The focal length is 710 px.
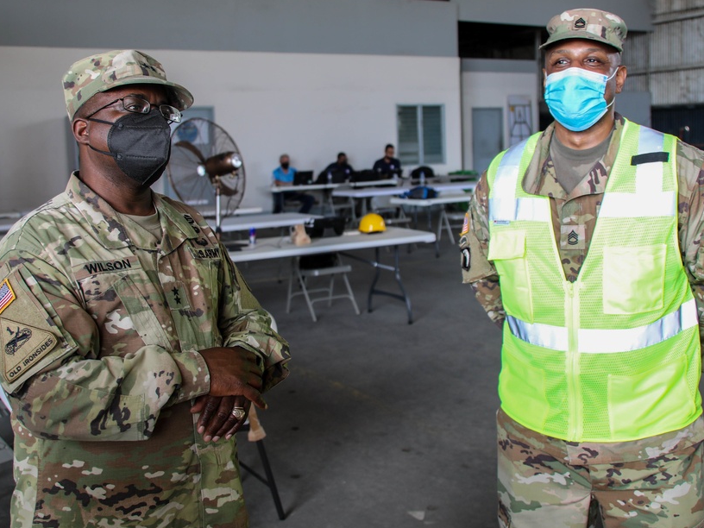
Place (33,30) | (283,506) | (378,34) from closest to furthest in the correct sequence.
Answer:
(283,506), (33,30), (378,34)

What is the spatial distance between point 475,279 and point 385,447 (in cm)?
179

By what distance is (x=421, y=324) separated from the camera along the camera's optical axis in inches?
231

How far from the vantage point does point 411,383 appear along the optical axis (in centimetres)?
443

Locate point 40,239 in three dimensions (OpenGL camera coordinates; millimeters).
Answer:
(-608, 48, -1411)

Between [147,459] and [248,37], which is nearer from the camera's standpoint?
[147,459]

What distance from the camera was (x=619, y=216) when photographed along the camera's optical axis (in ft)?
5.34

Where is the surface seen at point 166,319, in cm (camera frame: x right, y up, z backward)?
(-39, -12, -150)

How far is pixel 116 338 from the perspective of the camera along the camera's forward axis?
1.44m

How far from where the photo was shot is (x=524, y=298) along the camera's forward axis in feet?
5.73

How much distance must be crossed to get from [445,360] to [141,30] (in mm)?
10250

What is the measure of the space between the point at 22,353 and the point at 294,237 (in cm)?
449

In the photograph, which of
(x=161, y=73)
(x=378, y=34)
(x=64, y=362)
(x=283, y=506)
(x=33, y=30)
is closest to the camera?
(x=64, y=362)

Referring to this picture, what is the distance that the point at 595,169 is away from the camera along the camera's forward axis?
1.72 meters

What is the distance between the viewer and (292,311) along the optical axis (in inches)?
258

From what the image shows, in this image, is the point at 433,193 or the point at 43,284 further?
the point at 433,193

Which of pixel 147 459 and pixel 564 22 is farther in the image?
pixel 564 22

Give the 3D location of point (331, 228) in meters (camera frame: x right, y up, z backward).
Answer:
(-0.17, 0.31, -6.16)

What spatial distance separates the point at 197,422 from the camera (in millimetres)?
1517

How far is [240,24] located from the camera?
1364 cm

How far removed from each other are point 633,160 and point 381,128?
13901 millimetres

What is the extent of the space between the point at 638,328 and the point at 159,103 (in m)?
1.19

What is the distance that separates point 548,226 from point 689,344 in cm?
44
